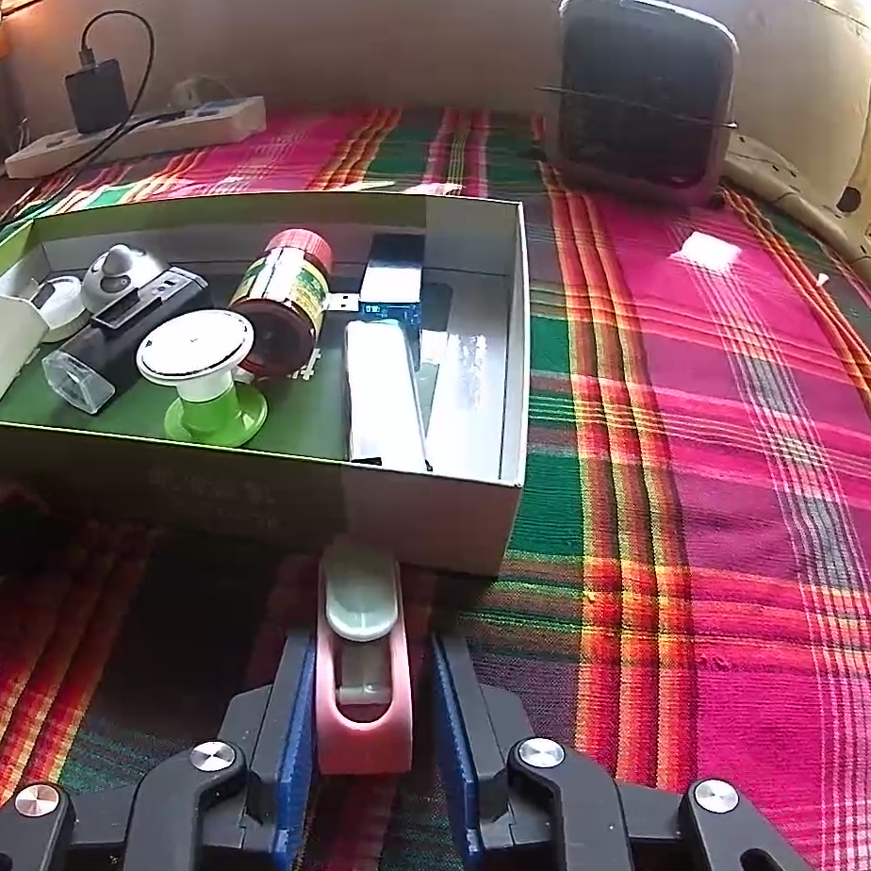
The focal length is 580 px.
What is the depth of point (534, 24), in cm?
36.4
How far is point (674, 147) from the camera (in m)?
0.262
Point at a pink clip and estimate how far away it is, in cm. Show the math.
Position in the image: (379, 745)
Edges: (316, 665), (408, 665)
Size in the image = 408 - 316 = 92 px
True size: about 1.7 cm
Distance from the camera = focal length * true size / size in the image = 580 * 1.7 / 92 = 10.7 cm
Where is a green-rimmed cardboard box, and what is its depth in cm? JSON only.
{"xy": [289, 489], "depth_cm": 13.0}
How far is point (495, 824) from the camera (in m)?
0.069
